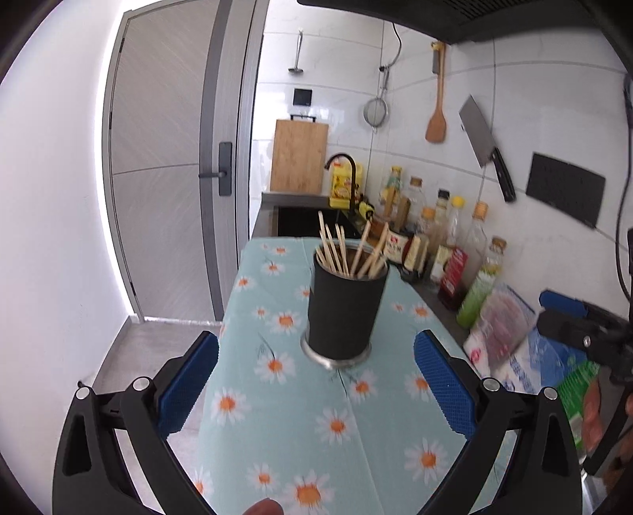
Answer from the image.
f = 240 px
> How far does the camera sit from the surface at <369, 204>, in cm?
108.4 cm
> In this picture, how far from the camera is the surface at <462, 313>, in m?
0.458 m
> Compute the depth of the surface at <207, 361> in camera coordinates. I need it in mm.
93 mm
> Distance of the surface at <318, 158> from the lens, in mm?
1113 mm
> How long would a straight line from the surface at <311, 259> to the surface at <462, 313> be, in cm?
41.1 cm
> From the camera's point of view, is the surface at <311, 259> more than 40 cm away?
yes
